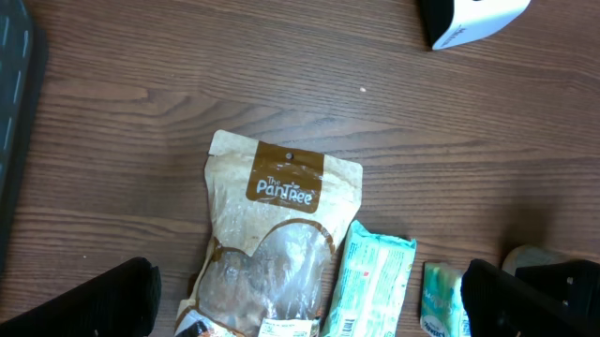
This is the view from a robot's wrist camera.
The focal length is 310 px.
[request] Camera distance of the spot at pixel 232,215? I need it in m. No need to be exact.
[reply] 0.27
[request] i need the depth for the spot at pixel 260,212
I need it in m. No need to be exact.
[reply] 0.28
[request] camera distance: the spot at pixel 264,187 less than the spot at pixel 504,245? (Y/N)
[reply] Y
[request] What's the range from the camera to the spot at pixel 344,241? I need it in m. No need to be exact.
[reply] 0.32
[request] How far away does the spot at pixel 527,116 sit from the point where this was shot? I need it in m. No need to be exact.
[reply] 0.37
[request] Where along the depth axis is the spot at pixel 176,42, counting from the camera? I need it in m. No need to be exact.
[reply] 0.30
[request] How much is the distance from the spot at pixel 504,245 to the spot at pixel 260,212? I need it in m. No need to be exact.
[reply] 0.30
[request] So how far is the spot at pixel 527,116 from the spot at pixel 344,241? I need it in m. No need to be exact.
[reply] 0.27
